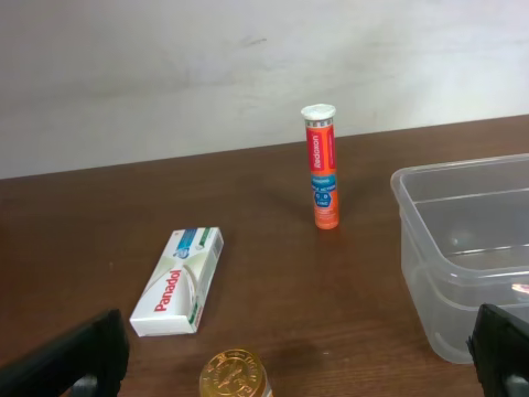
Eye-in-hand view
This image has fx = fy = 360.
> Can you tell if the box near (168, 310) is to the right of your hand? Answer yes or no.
No.
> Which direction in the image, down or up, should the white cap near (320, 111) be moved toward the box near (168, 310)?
Down.
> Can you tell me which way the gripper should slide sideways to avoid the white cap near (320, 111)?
Left.
